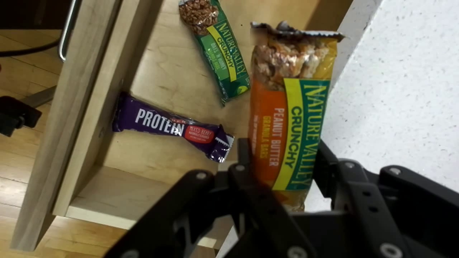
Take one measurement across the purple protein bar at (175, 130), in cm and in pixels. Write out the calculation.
Actual size ≈ 14.5 cm
Endpoints: (116, 110), (230, 149)
Size in pixels = √((230 - 116)² + (149 - 110)²) = 120 px
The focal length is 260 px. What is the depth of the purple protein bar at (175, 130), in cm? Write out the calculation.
Distance from the camera = focal length × actual size / size in pixels = 260 × 14.5 / 120 = 31.4 cm
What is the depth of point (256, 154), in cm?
14.4
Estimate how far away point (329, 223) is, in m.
0.090
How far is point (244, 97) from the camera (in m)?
0.348
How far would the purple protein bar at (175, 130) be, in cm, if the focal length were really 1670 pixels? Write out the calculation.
Distance from the camera = focal length × actual size / size in pixels = 1670 × 14.5 / 120 = 201.8 cm
